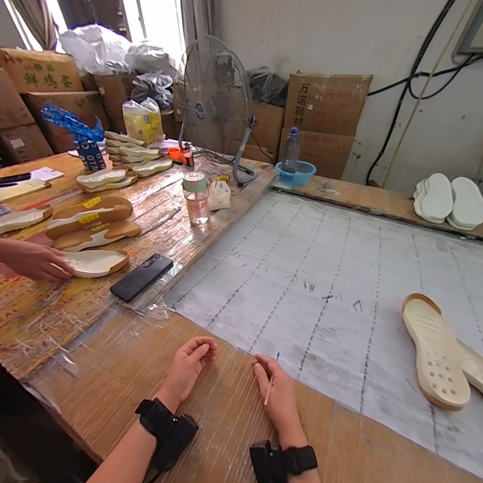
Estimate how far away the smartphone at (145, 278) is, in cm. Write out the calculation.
Edge pixels: (117, 297), (167, 257)
True span parallel to the image plane ≈ 18.4 cm
Apparent span = √((167 − 117)² + (297 − 257)²) = 64 px
Focal length ≈ 210 px
Depth = focal length × true span ÷ apparent span = 210 × 18.4 ÷ 64 = 60.4 cm
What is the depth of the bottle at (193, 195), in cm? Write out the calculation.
Edge pixels: (194, 171), (196, 224)
True span parallel to the image plane ≈ 20.2 cm
Apparent span = √((196 − 194)² + (224 − 171)²) = 53 px
Depth = focal length × true span ÷ apparent span = 210 × 20.2 ÷ 53 = 80.0 cm
